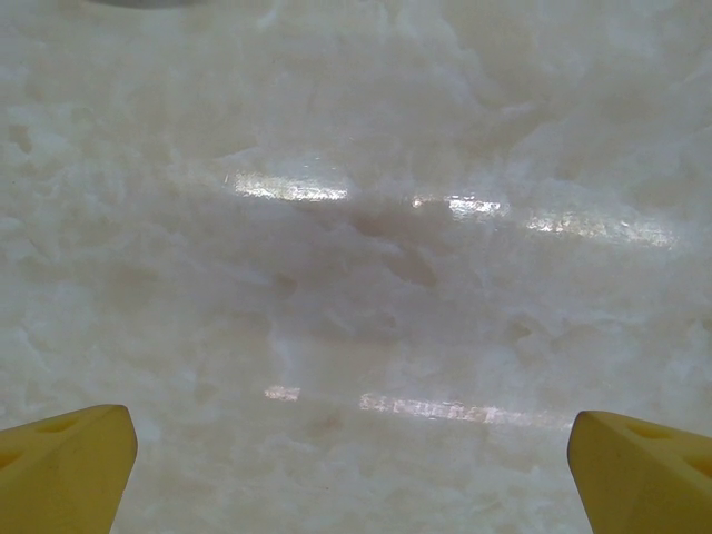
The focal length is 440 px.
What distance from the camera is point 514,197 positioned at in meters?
0.207

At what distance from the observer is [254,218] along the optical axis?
21.5cm

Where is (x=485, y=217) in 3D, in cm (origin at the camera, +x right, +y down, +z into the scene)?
(6.6, -2.5, 21.0)

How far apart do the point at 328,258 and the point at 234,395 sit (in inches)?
3.71

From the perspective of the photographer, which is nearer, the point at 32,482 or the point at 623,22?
the point at 32,482

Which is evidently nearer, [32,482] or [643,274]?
[32,482]

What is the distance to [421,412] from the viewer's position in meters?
0.237

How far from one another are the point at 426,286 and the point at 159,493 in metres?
0.201

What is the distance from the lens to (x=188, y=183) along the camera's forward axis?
0.212 meters

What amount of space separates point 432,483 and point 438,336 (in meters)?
0.090

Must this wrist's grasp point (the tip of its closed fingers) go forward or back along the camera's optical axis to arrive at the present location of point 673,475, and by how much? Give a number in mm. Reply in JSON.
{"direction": "back", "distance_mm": 28}

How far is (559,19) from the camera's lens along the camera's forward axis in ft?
0.614

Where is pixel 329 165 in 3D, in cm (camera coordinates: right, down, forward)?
(-0.9, -5.0, 20.7)

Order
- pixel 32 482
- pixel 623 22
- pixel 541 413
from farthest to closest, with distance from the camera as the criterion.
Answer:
1. pixel 541 413
2. pixel 623 22
3. pixel 32 482

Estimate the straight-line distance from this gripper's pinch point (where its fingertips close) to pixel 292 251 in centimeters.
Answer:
13.5

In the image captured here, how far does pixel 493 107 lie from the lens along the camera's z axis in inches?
7.77

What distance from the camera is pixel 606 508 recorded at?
0.270 feet

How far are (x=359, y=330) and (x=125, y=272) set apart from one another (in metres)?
0.125

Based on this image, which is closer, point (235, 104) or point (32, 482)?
point (32, 482)

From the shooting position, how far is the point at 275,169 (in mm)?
209

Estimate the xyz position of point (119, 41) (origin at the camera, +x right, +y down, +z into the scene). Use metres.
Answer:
(-0.105, -0.105, 0.198)

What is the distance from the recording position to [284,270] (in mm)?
221

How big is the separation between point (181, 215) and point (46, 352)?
0.114 meters

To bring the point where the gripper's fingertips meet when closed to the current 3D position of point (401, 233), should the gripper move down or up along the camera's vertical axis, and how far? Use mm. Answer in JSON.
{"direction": "up", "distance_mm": 53}

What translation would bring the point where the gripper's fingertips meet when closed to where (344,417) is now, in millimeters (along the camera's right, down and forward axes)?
(-3, 47, 147)

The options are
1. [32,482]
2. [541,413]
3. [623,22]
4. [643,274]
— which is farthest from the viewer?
[541,413]

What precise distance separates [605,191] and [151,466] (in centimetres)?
28.6
